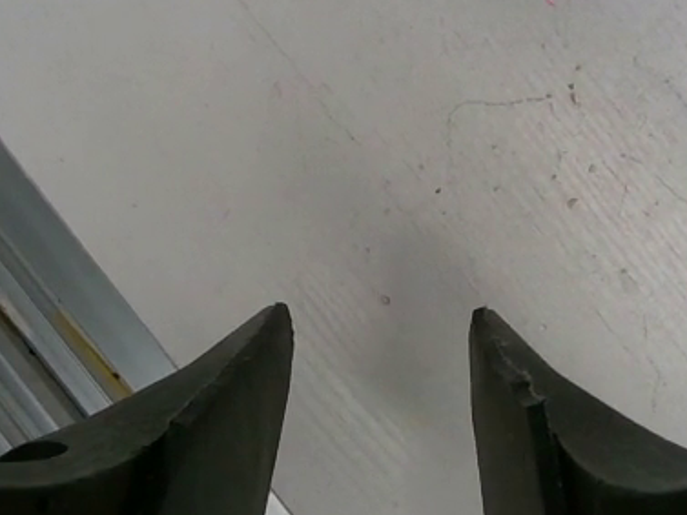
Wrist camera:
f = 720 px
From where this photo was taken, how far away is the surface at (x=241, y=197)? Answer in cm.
I'd estimate 23.6 centimeters.

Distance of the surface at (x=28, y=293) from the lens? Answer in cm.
Looks like 26.1 centimeters.

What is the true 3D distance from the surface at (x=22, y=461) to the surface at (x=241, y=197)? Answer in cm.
They're about 16.6 centimeters apart.

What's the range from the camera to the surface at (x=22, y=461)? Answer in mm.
76 millimeters, roughly.

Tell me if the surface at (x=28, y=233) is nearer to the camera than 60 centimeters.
Yes.

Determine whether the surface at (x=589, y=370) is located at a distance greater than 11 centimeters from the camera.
Yes.

